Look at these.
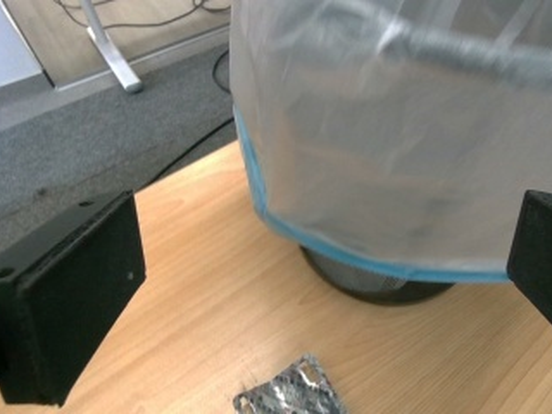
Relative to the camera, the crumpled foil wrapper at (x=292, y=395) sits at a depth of 293 millimetres.
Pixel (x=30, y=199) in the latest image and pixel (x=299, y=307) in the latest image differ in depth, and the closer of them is pixel (x=299, y=307) in the latest image.
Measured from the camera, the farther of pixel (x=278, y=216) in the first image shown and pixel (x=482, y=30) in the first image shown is pixel (x=482, y=30) in the first image shown.
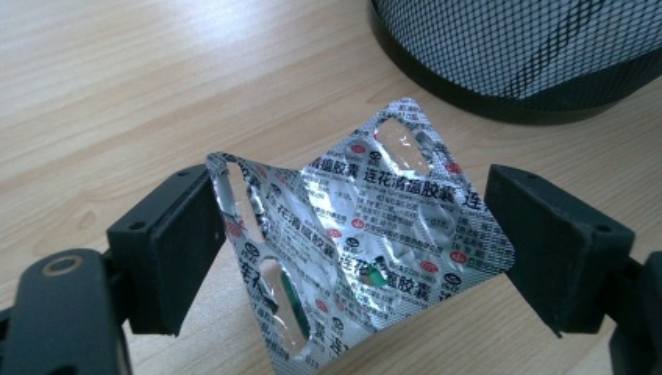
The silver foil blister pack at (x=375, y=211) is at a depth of 89 millimetres.
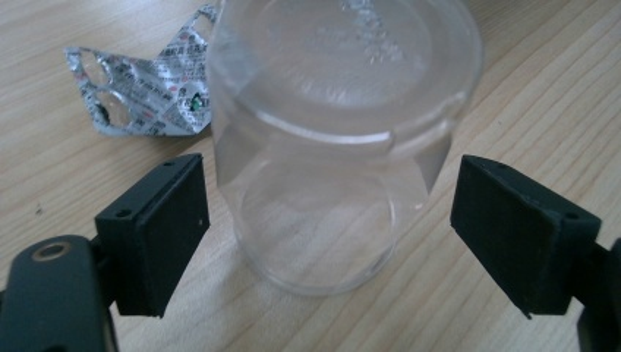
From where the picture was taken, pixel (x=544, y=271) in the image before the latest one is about 80 millimetres away.
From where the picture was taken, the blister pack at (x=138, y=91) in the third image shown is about 147 millimetres away.
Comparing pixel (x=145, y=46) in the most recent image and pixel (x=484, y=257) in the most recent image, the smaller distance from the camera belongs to pixel (x=484, y=257) in the most recent image.
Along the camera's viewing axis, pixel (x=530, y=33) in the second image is 145 millimetres out.
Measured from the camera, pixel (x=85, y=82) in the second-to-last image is 190 millimetres away.
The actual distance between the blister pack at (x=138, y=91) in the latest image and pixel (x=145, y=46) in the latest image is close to 51 millimetres.
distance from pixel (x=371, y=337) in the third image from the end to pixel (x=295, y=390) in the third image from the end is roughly 82 millimetres
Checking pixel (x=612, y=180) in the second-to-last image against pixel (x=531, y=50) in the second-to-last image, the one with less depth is pixel (x=531, y=50) in the second-to-last image.
